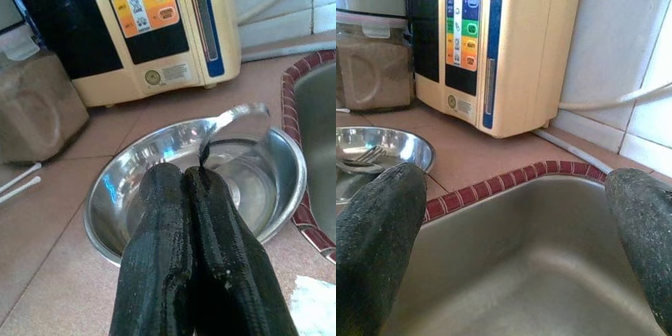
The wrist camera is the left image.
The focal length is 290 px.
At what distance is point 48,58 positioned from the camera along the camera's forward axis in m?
0.335

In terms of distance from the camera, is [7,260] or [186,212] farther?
[7,260]

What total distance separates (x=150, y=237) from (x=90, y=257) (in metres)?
0.171

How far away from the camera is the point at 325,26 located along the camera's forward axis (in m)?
0.412

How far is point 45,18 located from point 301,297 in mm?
381

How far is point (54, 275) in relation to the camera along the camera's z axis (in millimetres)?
214

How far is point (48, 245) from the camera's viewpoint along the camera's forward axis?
241mm

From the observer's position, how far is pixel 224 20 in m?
0.298

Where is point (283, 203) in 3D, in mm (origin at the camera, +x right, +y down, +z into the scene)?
(72, 22, 175)

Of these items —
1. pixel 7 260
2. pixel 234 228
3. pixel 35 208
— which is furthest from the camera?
pixel 35 208

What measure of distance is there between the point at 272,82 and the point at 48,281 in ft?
1.046

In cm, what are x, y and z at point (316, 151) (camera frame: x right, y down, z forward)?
(21.0, -2.4, 39.8)

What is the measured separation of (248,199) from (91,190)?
0.123m

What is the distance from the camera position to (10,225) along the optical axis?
0.280 meters

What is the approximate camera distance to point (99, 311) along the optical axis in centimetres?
18.0

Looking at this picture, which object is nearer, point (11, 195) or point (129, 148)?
point (129, 148)

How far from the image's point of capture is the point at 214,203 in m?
0.073

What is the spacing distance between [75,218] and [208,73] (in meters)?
0.220

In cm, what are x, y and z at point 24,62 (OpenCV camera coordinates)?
(-15.7, -11.6, 30.7)

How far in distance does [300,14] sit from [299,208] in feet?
1.137

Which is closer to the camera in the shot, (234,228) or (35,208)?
(234,228)

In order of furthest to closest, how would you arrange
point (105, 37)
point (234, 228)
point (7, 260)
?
point (105, 37) > point (7, 260) > point (234, 228)

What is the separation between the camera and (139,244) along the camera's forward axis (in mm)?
63
